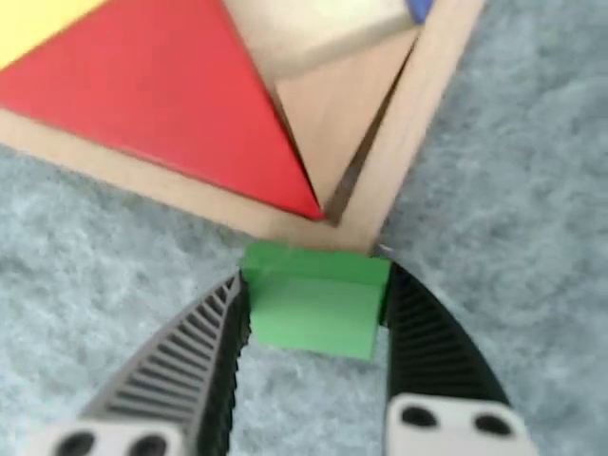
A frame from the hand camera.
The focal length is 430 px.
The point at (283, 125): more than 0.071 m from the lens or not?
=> Yes
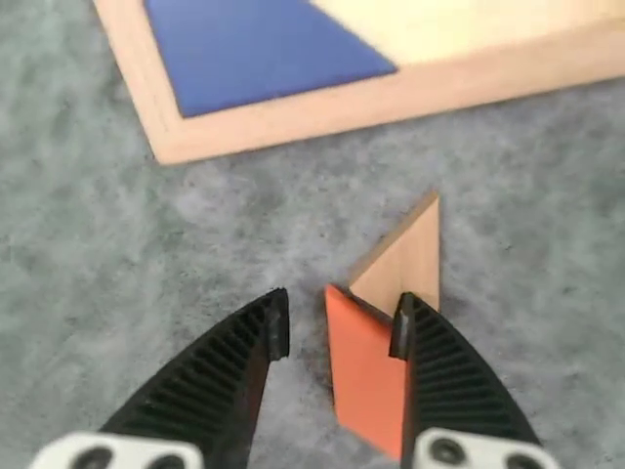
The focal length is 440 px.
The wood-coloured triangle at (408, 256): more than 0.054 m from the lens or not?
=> Yes
